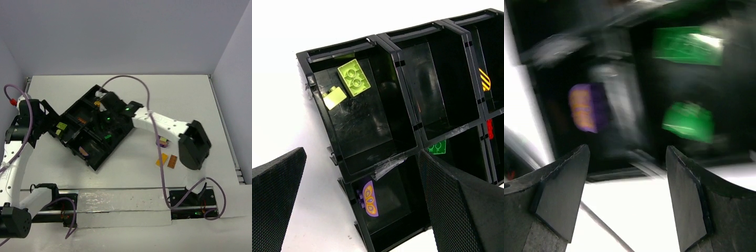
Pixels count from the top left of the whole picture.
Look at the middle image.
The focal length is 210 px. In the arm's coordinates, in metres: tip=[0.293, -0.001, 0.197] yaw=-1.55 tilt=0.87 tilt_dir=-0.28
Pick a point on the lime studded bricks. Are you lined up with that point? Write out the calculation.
Lime studded bricks: at (354, 78)
Going straight down, the gripper lands at: (335, 136)
Gap right in the image ≈ 0.038 m
Gap up in the image ≈ 0.079 m
Image right, in the arm's axes = (cos(yaw), sin(yaw)) = (cos(-1.55), sin(-1.55)) = (0.021, -1.000)
Image up, in the arm's axes = (-sin(yaw), cos(yaw)) = (1.000, 0.021)
Move = gap right × image right + gap up × image up = 0.038 × (0.021, -1.000) + 0.079 × (1.000, 0.021) = (0.080, -0.036) m
Goal = tip + move = (0.293, -0.001) + (0.080, -0.036) = (0.373, -0.037) m
Length of the move = √(0.080² + (-0.036)²) = 0.088 m
Lined up (within 0.02 m)? 0.088 ≥ 0.02, so no
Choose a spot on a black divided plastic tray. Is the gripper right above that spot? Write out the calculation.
Black divided plastic tray: at (407, 100)
Going straight down, the gripper lands at: (335, 136)
Gap right in the image ≈ 0.097 m
Gap up in the image ≈ 0.047 m
Image right, in the arm's axes = (cos(yaw), sin(yaw)) = (cos(-1.55), sin(-1.55)) = (0.021, -1.000)
Image up, in the arm's axes = (-sin(yaw), cos(yaw)) = (1.000, 0.021)
Move = gap right × image right + gap up × image up = 0.097 × (0.021, -1.000) + 0.047 × (1.000, 0.021) = (0.049, -0.096) m
Goal = tip + move = (0.293, -0.001) + (0.049, -0.096) = (0.342, -0.097) m
Length of the move = √(0.049² + (-0.096)²) = 0.108 m
Lined up (within 0.02 m)? 0.108 ≥ 0.02, so no
